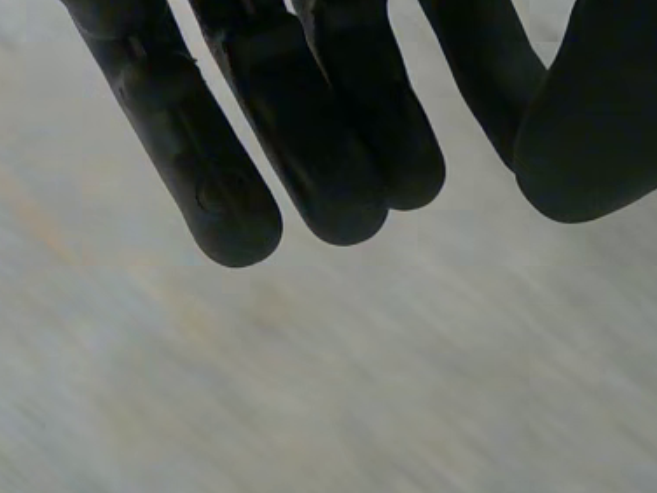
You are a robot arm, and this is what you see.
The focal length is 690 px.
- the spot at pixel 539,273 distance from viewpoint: 54.0 cm
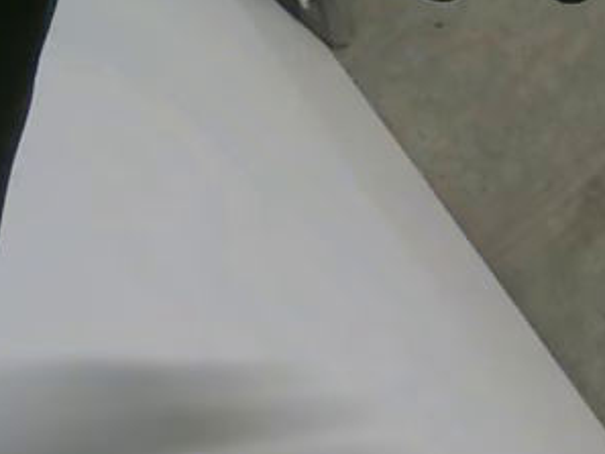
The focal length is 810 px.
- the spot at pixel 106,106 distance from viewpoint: 37.5 cm
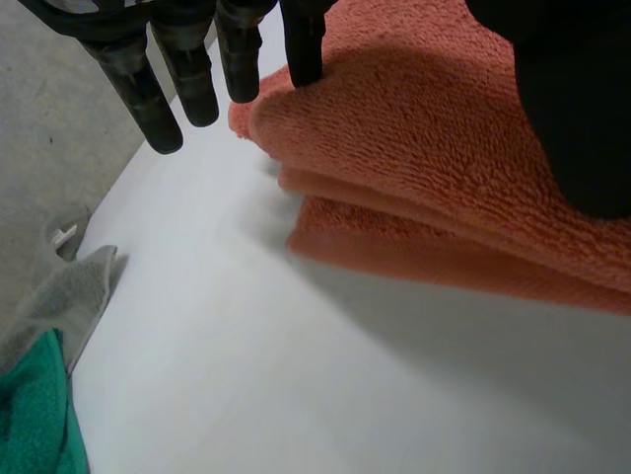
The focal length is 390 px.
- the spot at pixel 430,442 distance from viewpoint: 11.4 cm
